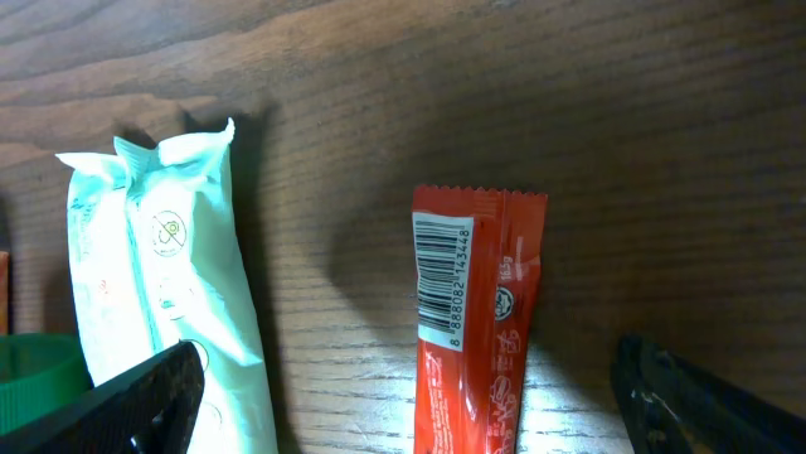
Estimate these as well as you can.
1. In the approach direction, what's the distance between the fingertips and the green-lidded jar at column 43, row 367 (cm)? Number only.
4.2
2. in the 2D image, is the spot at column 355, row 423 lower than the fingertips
yes
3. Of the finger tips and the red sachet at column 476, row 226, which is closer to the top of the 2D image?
the red sachet at column 476, row 226
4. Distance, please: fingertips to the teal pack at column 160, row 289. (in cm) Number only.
7.4
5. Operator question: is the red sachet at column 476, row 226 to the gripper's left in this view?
no
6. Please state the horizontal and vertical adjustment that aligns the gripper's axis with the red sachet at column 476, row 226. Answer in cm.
1.9 to the right, then 2.9 up
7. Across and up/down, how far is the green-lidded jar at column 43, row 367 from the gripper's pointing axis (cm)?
13.3 to the left, then 4.0 down
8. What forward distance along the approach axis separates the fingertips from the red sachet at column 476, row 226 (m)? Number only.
0.019
